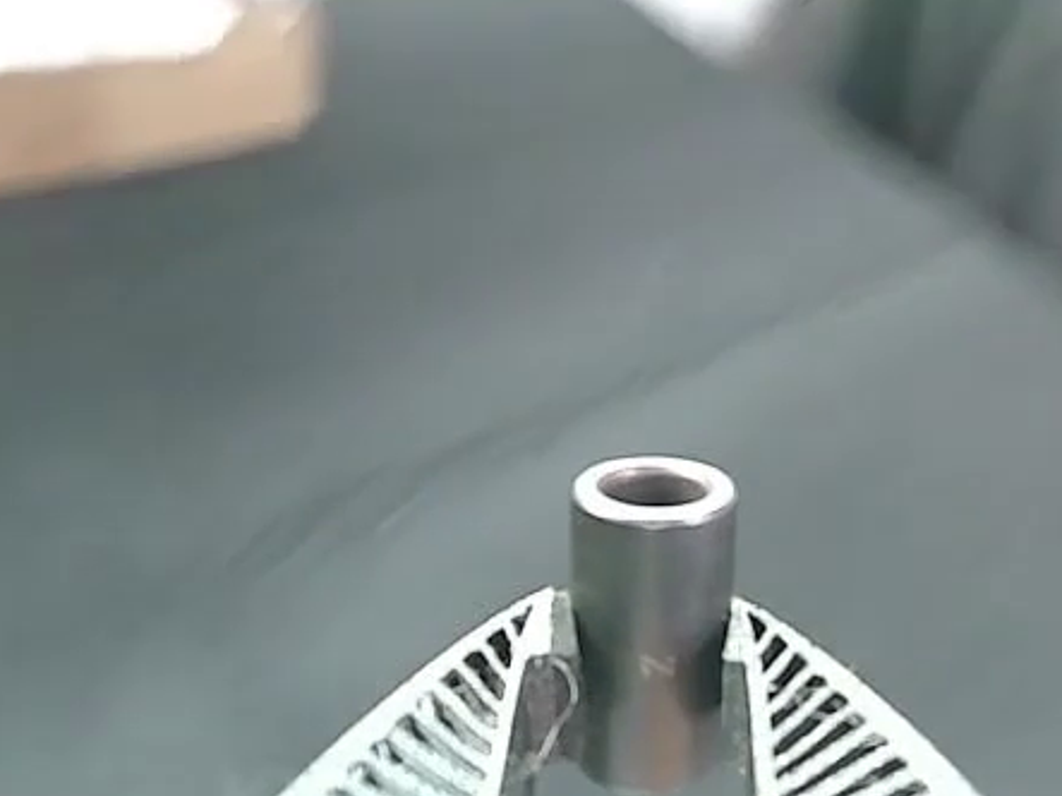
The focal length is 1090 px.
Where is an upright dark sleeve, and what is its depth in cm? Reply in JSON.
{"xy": [655, 555], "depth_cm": 12.2}
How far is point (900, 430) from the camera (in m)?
0.446
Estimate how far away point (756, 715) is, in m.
0.111
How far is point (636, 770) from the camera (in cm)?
13.2
